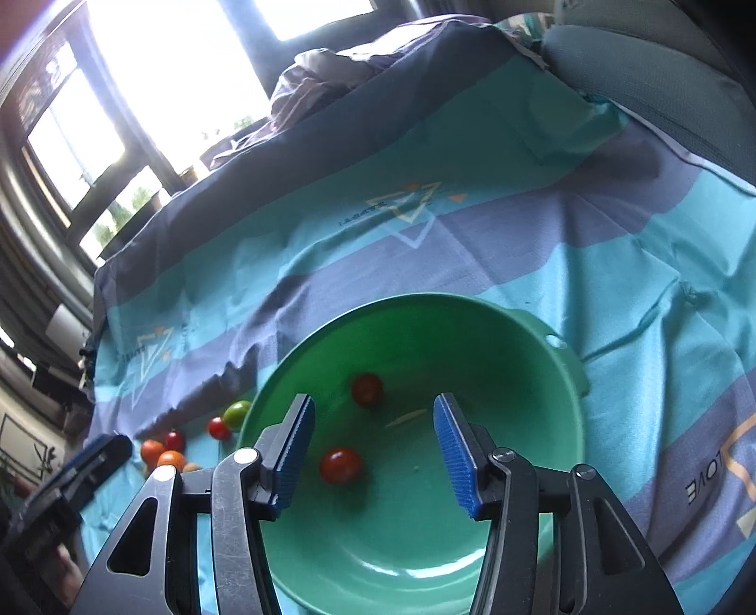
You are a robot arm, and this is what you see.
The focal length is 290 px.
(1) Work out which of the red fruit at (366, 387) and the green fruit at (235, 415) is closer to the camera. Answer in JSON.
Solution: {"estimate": "red fruit"}
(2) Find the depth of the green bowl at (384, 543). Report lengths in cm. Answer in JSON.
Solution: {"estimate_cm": 16}
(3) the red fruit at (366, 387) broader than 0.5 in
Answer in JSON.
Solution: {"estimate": true}
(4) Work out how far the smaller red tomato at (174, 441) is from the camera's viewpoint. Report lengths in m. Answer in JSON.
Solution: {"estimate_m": 0.29}
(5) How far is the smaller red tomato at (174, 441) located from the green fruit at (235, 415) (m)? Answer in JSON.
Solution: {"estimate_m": 0.13}
